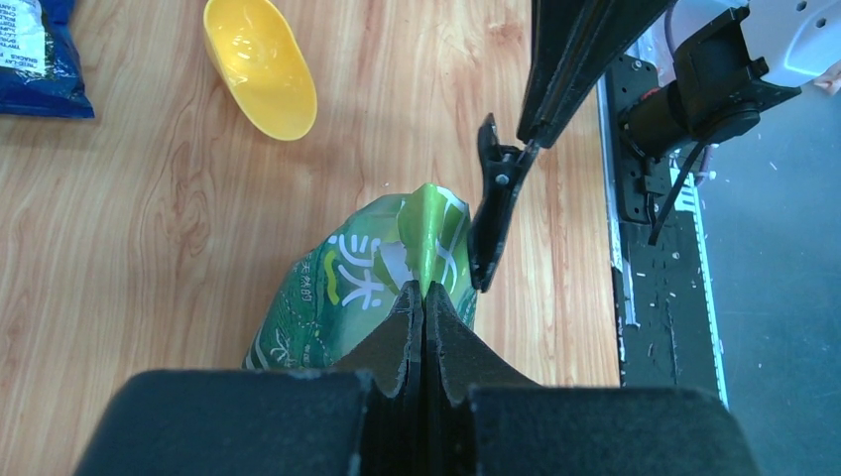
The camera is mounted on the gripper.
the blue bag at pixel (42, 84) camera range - 236 millimetres
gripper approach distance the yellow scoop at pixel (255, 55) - 228 millimetres
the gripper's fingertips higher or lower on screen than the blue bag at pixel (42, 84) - lower
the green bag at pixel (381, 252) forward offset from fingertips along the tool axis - 22 millimetres
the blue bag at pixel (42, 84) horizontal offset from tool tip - left by 214 millimetres
